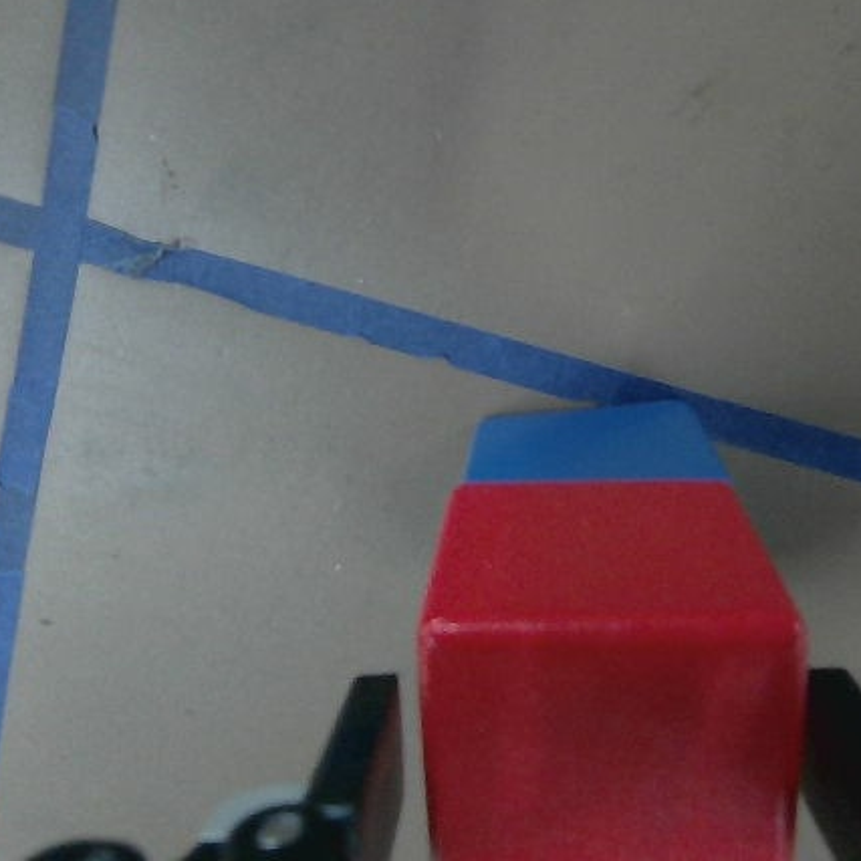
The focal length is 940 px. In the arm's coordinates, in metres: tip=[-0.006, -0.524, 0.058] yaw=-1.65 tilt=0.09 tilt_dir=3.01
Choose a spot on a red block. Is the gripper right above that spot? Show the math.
Red block: pixel (616, 650)
Going straight down, the gripper lands at: (598, 717)
Gap right in the picture ≈ -0.001 m
Gap up in the picture ≈ 0.032 m
Picture right, in the arm's axes = (cos(yaw), sin(yaw)) = (cos(-1.65), sin(-1.65)) = (-0.079, -0.997)
Picture up, in the arm's axes = (-sin(yaw), cos(yaw)) = (0.997, -0.079)
Move = gap right × picture right + gap up × picture up = -0.001 × (-0.079, -0.997) + 0.032 × (0.997, -0.079) = (0.032, -0.002) m
Target = tip + move = (-0.006, -0.524) + (0.032, -0.002) = (0.026, -0.526) m
Length of the move = √(0.032² + (-0.002)²) = 0.032 m
Lined up (within 0.02 m)? 0.032 ≥ 0.02, so no
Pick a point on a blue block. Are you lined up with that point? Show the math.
Blue block: pixel (638, 442)
Going straight down, the gripper lands at: (598, 717)
Gap right in the picture ≈ 0.010 m
Gap up in the picture ≈ 0.040 m
Picture right, in the arm's axes = (cos(yaw), sin(yaw)) = (cos(-1.65), sin(-1.65)) = (-0.079, -0.997)
Picture up, in the arm's axes = (-sin(yaw), cos(yaw)) = (0.997, -0.079)
Move = gap right × picture right + gap up × picture up = 0.010 × (-0.079, -0.997) + 0.040 × (0.997, -0.079) = (0.039, -0.013) m
Target = tip + move = (-0.006, -0.524) + (0.039, -0.013) = (0.033, -0.537) m
Length of the move = √(0.039² + (-0.013)²) = 0.041 m
Lined up (within 0.02 m)? 0.041 ≥ 0.02, so no
